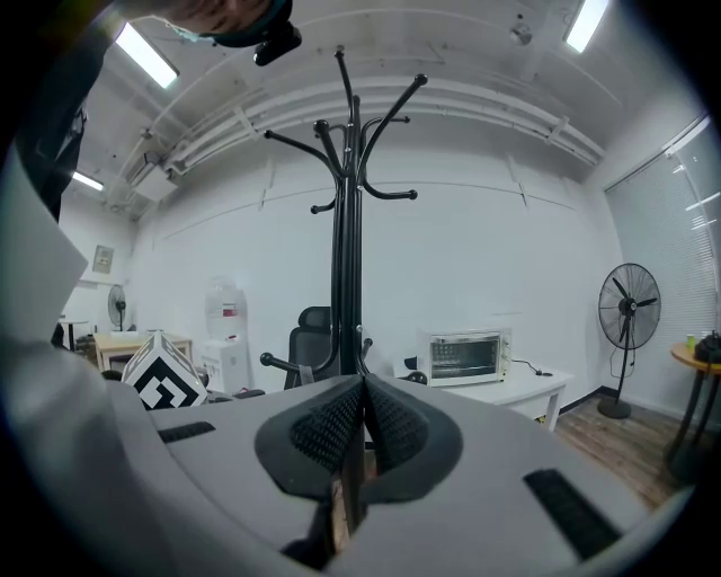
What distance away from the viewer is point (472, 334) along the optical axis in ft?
2.20

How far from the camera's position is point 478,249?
1.19 m

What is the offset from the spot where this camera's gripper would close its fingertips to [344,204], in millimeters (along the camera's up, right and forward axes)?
(205, -27, 174)

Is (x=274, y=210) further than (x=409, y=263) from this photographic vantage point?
Yes

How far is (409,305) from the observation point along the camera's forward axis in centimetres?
120.3

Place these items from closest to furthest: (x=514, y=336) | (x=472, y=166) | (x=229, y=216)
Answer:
1. (x=514, y=336)
2. (x=472, y=166)
3. (x=229, y=216)

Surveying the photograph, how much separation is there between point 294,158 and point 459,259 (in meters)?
1.92

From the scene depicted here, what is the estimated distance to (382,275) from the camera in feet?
4.10

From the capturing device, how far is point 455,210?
1244mm

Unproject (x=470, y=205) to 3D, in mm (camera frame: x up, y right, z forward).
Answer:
(728, 911, 1236)

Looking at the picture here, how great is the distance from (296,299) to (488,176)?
2.10m

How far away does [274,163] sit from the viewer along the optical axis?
4.992 feet

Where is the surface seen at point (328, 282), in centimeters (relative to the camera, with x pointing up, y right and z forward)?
(6.5, -27.0, 129.0)

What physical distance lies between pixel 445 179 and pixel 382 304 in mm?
1255

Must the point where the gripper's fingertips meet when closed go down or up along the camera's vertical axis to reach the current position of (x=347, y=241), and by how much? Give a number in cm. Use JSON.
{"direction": "up", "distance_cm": 13.2}

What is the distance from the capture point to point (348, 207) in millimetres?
278

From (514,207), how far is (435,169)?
2.701 ft

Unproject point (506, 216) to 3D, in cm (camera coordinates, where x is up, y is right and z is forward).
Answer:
(65.5, 126.4, 118.6)

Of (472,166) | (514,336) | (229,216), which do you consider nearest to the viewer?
(514,336)

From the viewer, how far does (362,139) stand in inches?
12.68

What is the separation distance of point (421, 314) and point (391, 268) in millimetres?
403

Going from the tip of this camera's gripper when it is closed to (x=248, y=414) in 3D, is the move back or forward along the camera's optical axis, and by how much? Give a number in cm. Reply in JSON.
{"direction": "back", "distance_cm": 5.1}

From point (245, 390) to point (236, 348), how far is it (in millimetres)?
397

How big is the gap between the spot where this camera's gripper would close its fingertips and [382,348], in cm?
115.7

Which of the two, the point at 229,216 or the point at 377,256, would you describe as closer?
the point at 377,256

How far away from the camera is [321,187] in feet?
4.62
